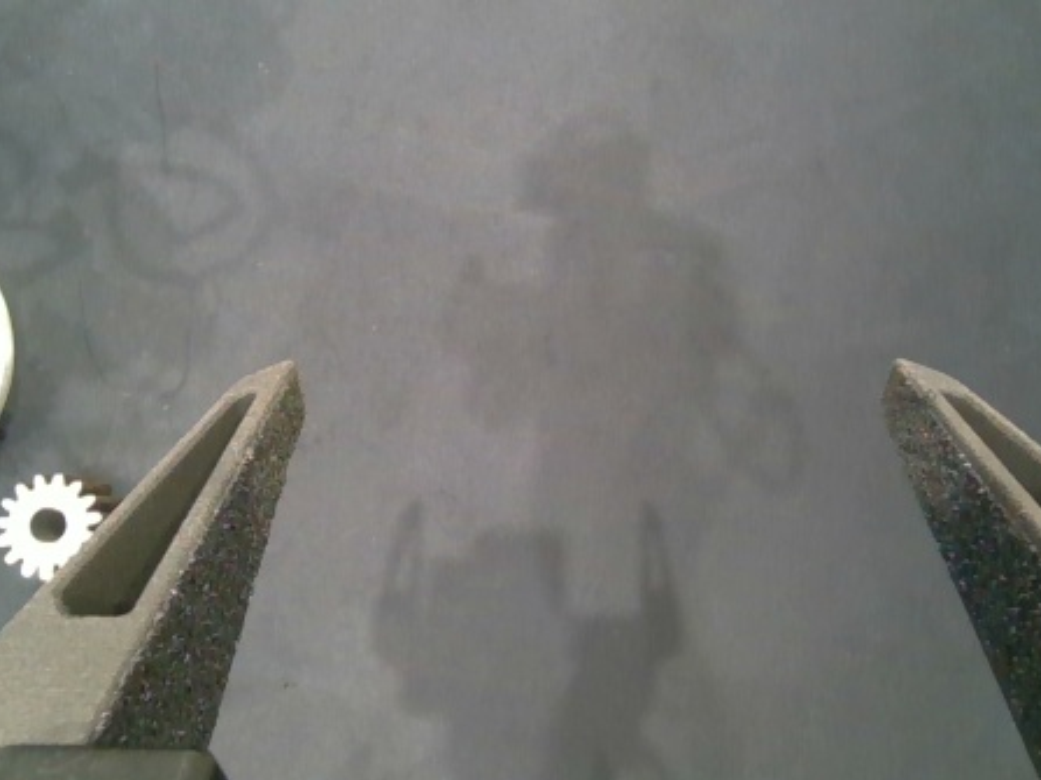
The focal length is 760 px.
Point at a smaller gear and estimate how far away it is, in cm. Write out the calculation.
Location: (59, 508)
Opposite edges: (8, 565), (78, 480)
Apparent span = sqrt((78 - 8)^2 + (565 - 480)^2) = 110 px
True span: about 4.2 cm
Depth = focal length * true span / apparent span = 760 * 4.2 / 110 = 29.0 cm
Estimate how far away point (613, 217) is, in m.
0.358
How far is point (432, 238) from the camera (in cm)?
35.2
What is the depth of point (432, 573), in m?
0.335
